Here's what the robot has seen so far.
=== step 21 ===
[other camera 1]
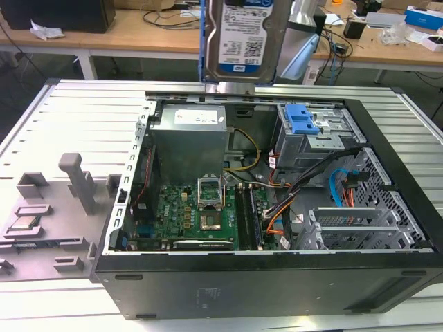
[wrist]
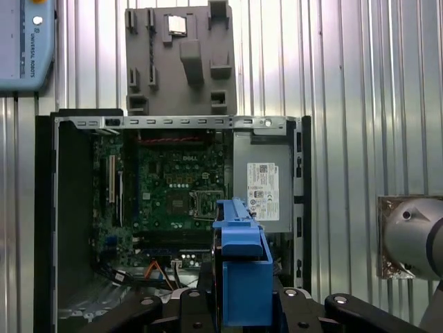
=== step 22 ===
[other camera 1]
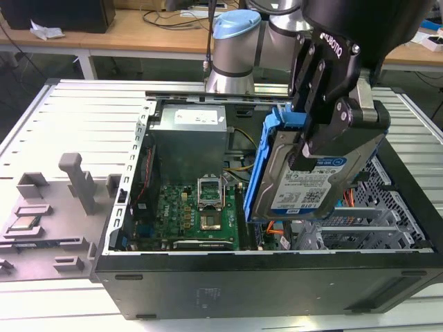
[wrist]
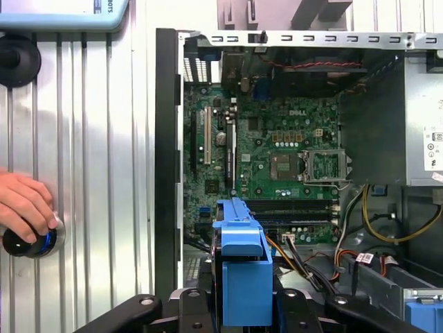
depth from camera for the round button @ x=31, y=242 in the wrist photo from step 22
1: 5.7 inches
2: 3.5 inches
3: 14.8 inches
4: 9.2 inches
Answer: 3
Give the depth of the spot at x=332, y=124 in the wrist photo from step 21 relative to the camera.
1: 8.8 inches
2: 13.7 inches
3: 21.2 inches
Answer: 3
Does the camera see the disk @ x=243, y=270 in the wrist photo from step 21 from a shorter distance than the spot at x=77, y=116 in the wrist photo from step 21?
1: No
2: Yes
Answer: 2
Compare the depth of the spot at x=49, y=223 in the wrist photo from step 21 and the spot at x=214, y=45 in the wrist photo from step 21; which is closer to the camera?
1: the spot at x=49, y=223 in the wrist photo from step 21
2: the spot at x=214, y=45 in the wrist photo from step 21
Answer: 1
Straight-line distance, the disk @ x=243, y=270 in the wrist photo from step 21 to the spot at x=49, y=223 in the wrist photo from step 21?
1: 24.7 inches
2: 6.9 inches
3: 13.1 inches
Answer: 3
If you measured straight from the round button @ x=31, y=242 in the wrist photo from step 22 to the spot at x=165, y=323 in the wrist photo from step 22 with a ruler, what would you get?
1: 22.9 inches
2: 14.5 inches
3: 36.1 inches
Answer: 2
